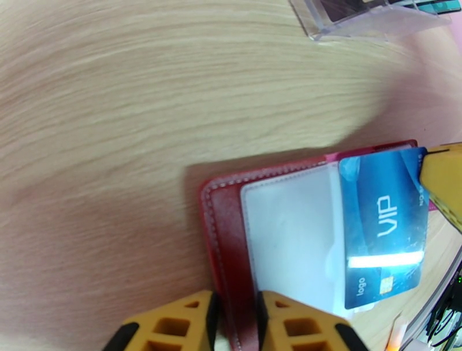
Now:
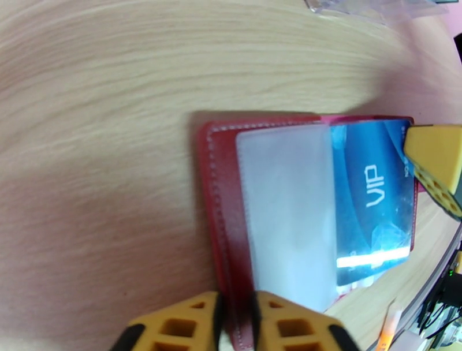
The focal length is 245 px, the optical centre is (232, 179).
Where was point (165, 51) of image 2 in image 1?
[161, 103]
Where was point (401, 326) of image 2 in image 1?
[408, 336]
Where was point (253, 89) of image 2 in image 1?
[251, 135]
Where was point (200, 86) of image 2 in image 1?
[199, 138]
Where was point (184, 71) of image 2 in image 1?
[182, 124]
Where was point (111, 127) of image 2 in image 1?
[116, 183]
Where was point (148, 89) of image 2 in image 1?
[148, 145]
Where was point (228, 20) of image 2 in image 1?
[224, 62]
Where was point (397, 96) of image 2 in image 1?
[400, 116]
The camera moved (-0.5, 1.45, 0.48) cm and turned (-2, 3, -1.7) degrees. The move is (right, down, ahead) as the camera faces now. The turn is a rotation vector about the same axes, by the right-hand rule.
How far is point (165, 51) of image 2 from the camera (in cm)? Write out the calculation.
Same point in image 1: (161, 103)
Lens distortion: too large to triangulate
Depth ~ 7.5 cm
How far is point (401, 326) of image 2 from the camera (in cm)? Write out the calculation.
Same point in image 1: (408, 336)
Lens distortion: too large to triangulate
Depth ~ 20.7 cm
